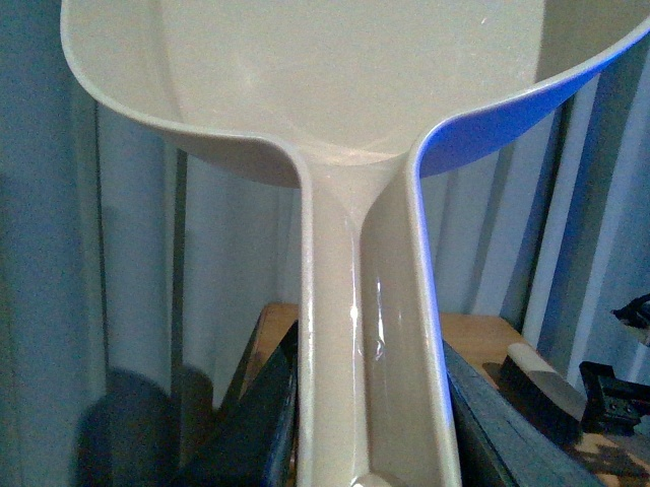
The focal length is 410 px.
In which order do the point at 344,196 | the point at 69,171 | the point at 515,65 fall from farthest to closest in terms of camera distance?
the point at 69,171, the point at 515,65, the point at 344,196

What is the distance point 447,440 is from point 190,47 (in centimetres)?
20.1

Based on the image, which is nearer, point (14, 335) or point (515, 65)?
point (515, 65)

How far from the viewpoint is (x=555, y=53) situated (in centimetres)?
16.0

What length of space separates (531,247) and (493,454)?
81.8 centimetres

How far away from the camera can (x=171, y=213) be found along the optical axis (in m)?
0.689

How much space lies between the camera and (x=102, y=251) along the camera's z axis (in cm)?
69.2

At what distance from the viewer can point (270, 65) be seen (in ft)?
0.619

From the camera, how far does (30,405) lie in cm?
62.0

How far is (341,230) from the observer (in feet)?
0.335

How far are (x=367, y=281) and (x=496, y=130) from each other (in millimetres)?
50

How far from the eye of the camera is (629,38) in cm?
9.4

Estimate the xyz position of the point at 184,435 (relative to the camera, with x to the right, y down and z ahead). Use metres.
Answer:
(-0.264, 0.352, 0.759)

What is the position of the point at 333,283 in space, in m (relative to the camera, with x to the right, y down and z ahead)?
(0.002, 0.008, 0.092)

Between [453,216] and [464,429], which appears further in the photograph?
[453,216]

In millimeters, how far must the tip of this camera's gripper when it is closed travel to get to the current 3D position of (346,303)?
12

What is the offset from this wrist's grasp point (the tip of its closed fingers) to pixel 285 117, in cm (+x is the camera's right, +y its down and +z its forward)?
(-2.6, -8.1, 8.0)

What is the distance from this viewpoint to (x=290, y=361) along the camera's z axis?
84 mm

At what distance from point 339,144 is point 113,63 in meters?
0.097

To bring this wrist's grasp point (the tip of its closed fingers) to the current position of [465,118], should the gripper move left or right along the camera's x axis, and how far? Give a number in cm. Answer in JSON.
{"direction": "right", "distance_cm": 2.3}

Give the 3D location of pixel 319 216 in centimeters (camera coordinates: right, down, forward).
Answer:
(-0.1, -0.7, 9.2)

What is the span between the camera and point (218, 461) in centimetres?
6.1

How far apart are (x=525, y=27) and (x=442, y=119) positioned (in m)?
0.119

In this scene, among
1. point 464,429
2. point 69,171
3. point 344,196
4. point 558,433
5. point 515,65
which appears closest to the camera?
point 464,429

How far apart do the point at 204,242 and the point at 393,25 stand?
0.543 metres

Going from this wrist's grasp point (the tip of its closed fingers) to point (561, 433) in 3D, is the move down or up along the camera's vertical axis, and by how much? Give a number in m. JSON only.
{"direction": "down", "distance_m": 0.188}

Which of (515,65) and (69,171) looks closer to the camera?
(515,65)
